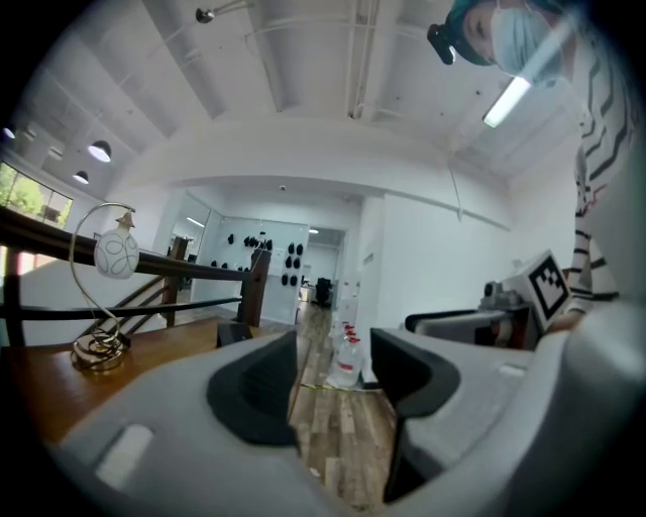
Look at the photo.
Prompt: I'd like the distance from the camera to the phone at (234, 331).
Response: 0.49 m

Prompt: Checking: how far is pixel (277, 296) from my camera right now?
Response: 3.46 m

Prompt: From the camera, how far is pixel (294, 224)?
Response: 3.79 m

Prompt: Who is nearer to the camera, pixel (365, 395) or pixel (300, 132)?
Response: pixel (365, 395)

